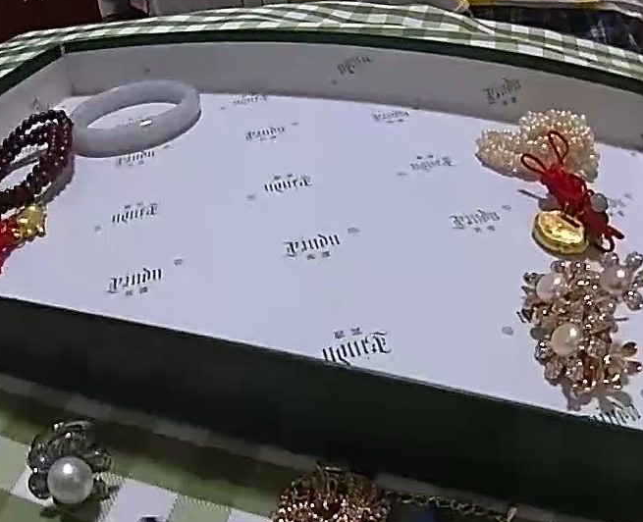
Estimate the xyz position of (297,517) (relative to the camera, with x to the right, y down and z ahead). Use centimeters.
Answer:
(-0.5, 5.4, 12.0)

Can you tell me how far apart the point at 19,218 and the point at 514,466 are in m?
0.196

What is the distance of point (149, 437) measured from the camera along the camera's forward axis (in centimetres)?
14.1

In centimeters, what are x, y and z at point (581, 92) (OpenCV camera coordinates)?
(11.9, -8.3, 25.5)

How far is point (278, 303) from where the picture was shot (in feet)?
0.580

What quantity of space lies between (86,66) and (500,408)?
31.4 centimetres

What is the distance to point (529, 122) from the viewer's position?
0.239 metres

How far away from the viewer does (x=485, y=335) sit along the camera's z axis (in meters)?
0.164

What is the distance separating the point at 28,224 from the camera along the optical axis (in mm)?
213

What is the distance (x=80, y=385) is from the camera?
0.148m

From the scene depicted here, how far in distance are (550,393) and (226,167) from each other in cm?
15.6

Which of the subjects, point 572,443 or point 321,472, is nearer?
point 572,443

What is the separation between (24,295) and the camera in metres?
0.187

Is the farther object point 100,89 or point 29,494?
point 100,89

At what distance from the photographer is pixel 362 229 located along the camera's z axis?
0.206 metres

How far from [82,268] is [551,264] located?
0.152 m

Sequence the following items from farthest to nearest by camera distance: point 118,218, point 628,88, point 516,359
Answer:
point 628,88, point 118,218, point 516,359

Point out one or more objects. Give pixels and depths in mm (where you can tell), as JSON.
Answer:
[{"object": "gold pearl brooch", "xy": [583, 325], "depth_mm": 148}, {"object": "green tray", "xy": [269, 389], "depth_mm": 121}, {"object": "pearl ring", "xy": [68, 477]}]
